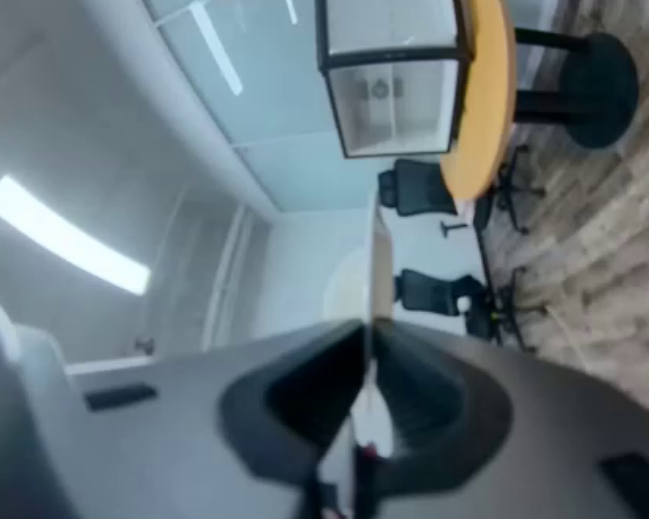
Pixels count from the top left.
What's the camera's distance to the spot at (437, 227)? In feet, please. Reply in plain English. From the viewpoint of this photo, the spot at (437, 227) is 7.5 feet away.
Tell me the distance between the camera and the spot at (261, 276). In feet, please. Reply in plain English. Measured from the camera, the spot at (261, 276) is 8.9 feet away.
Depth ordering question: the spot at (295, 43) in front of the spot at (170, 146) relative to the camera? Yes
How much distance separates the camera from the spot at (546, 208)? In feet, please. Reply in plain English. The estimated depth of the spot at (546, 208) from the camera is 3.5 feet.
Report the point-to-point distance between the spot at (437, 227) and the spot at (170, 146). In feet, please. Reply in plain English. Between the spot at (437, 227) and the spot at (170, 146), the distance is 9.1 feet.
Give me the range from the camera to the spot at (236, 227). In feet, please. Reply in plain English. Looking through the camera, the spot at (236, 227) is about 8.6 feet away.
